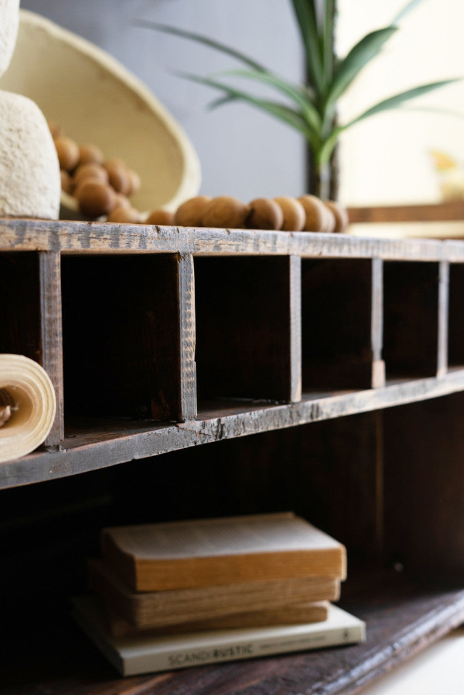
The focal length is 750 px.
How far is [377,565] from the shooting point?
4.15 ft

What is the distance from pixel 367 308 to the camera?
0.87m

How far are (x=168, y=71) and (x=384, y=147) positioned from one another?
0.97 m

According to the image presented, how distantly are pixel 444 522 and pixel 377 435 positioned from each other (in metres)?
0.17

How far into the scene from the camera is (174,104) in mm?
1498

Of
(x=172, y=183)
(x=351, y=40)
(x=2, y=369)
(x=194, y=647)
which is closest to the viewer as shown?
(x=2, y=369)

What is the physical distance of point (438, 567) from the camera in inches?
47.5

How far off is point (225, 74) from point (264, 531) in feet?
2.40

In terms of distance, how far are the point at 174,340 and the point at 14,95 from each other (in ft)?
0.81

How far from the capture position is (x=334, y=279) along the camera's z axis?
0.93 metres

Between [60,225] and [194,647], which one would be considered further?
[194,647]

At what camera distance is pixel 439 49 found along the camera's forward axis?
6.97 feet

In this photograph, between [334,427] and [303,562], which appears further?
[334,427]

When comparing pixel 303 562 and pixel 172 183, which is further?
pixel 172 183

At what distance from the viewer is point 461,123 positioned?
85.9 inches

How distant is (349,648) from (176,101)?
3.50ft

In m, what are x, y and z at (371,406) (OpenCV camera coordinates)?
(0.16, 0.07, 0.88)

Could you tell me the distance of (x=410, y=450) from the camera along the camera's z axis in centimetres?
123

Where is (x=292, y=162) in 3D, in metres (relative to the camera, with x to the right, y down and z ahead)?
(0.15, -0.45, 1.81)

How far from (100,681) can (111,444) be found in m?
0.40

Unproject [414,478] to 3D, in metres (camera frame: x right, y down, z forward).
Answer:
(0.30, 0.21, 1.23)

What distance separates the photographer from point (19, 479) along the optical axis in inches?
21.1

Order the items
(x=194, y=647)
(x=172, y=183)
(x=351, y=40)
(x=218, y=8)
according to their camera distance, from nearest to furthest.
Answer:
(x=194, y=647) → (x=172, y=183) → (x=218, y=8) → (x=351, y=40)
